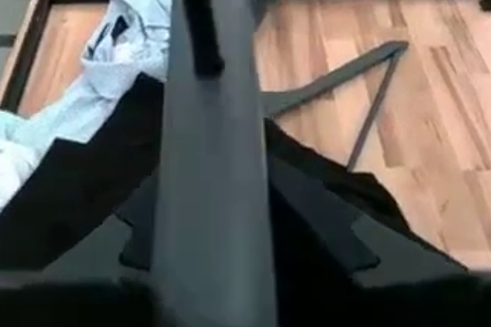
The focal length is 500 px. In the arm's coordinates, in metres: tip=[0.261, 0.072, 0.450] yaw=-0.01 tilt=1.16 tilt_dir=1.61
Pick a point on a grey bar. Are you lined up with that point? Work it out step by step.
Grey bar: pixel (211, 246)
Going straight down, the gripper lands at: (225, 177)
Error right in the image ≈ -0.002 m
Error up in the image ≈ -0.032 m
Image right, in the arm's axes = (cos(yaw), sin(yaw)) = (cos(-0.01), sin(-0.01)) = (1.000, -0.010)
Image up, in the arm's axes = (-sin(yaw), cos(yaw)) = (0.010, 1.000)
Move = error right · image right + error up · image up = -0.002 · (1.000, -0.010) + (-0.032) · (0.010, 1.000) = (-0.002, -0.032) m
New position = tip + move = (0.261, 0.072) + (-0.002, -0.032) = (0.259, 0.040) m
Distance to move = √((-0.002)² + (-0.032)²) = 0.032 m
Lined up (within 0.02 m)? 0.032 ≥ 0.02, so no
